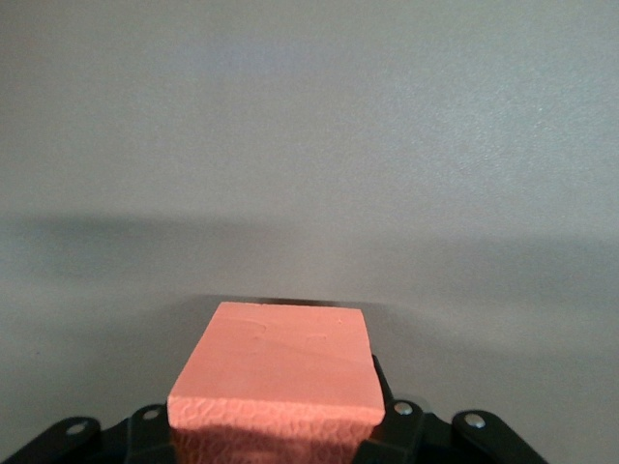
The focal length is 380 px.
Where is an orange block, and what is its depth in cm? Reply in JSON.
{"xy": [276, 386], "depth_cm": 10.6}
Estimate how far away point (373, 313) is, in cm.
18.3
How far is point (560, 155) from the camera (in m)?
0.17
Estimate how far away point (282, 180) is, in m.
0.18
